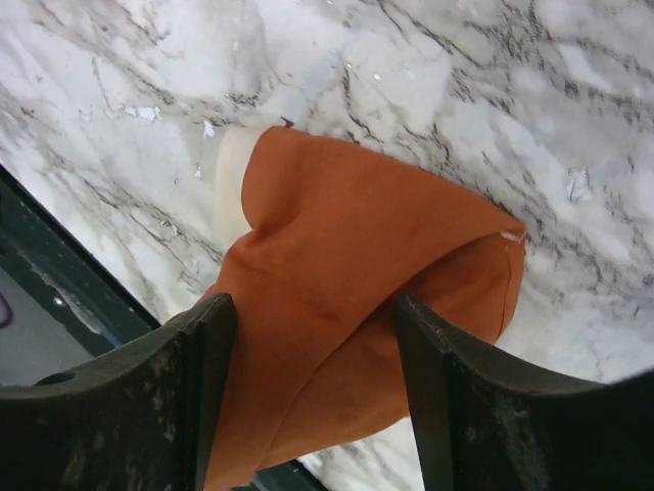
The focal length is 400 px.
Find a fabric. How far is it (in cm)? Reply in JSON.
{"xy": [355, 227], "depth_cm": 15.3}
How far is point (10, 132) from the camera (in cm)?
28.0
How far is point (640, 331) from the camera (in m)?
0.148
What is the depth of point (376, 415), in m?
0.155
